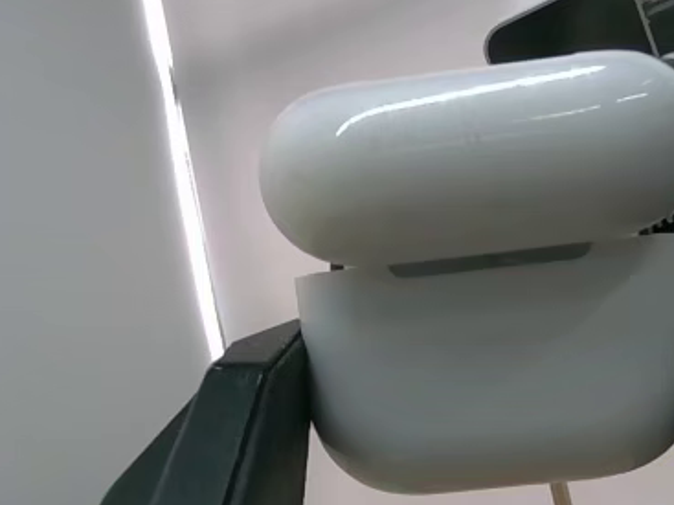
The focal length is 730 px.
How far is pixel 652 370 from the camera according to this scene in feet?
0.267

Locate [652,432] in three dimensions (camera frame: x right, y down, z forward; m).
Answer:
(0.038, 0.022, 0.082)

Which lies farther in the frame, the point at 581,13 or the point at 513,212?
the point at 581,13

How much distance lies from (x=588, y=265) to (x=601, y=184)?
0.039 feet

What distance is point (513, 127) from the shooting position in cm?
7.6

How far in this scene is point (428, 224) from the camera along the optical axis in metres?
0.081

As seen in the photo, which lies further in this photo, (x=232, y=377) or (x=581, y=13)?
(x=581, y=13)

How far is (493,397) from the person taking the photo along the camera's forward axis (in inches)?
3.40

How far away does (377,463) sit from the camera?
0.090 m

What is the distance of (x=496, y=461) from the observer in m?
0.086

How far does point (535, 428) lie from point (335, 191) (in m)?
0.037

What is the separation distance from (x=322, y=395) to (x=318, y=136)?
34 mm

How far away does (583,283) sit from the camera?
0.084 meters

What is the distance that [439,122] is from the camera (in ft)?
0.253

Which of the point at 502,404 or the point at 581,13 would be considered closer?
the point at 502,404

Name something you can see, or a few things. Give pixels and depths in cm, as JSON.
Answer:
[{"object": "white case", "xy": [489, 278], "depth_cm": 8.7}]

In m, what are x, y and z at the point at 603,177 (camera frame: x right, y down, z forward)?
(0.029, -0.008, 0.076)

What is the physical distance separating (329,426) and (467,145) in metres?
0.040
